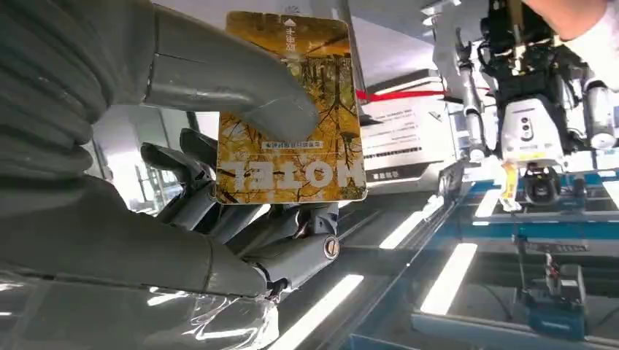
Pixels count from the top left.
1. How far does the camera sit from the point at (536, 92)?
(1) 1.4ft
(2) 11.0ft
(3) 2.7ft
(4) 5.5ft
(4) 5.5ft
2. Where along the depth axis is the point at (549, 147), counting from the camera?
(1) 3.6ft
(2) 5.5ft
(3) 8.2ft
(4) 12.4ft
(2) 5.5ft
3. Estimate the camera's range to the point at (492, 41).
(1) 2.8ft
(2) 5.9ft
(2) 5.9ft
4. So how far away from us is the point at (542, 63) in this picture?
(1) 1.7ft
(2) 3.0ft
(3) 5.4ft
(3) 5.4ft
